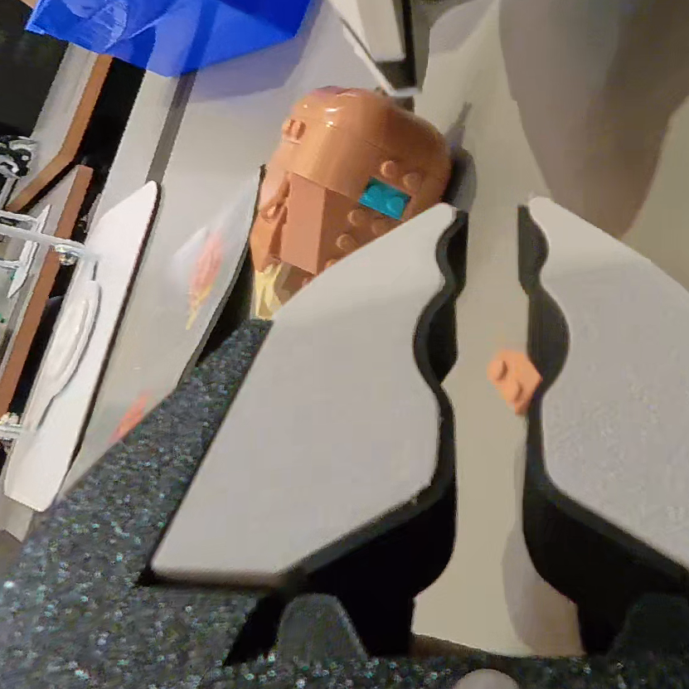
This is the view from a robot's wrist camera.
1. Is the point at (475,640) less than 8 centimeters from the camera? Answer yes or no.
No.
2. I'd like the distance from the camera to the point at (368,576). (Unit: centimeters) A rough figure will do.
It's about 7 centimeters away.
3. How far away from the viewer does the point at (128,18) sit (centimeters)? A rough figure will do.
Its depth is about 43 centimeters.
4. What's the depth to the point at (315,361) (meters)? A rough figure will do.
Roughly 0.09 meters.
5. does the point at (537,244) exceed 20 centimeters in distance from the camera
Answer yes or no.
No.
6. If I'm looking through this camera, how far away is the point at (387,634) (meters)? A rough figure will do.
I'd estimate 0.18 meters.
